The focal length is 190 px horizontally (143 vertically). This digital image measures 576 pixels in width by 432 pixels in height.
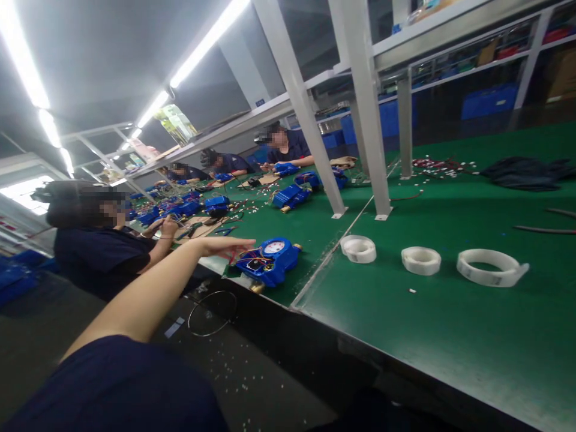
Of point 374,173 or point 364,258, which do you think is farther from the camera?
point 374,173

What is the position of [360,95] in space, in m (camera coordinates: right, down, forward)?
(0.142, -0.316, 0.391)

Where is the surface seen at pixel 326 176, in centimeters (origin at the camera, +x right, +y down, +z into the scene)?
(11.3, -15.2, 56.9)

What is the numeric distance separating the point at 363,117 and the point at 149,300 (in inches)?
23.21

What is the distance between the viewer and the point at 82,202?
0.688 m

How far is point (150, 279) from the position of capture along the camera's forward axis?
0.276 m

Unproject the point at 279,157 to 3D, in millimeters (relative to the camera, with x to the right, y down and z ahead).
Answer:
(-77, -669, 1624)

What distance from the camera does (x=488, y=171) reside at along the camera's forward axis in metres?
0.651

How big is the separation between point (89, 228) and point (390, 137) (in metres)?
1.399

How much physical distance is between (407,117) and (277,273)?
0.750m

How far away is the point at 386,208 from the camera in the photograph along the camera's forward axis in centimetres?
58.7

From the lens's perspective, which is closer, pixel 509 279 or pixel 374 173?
pixel 509 279

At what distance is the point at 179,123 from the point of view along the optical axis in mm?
795

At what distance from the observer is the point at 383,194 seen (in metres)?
0.547

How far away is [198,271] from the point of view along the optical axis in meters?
1.053

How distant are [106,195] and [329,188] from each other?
952mm

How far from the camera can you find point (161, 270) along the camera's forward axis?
0.304 meters

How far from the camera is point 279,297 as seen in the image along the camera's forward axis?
42.2cm

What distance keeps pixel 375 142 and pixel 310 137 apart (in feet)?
0.517

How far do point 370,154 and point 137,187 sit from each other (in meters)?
3.062
